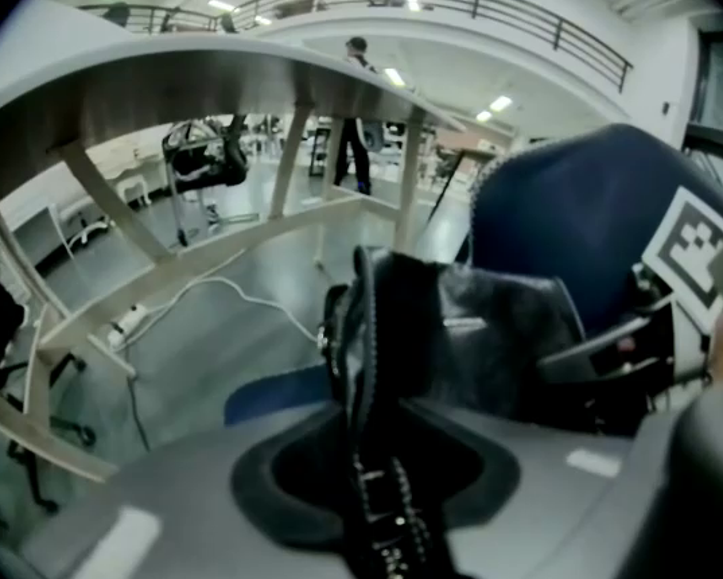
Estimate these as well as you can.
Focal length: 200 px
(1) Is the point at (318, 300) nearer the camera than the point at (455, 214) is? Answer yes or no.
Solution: Yes.
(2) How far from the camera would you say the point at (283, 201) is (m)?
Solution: 0.498 meters.
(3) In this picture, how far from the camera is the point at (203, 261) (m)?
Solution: 0.400 meters.
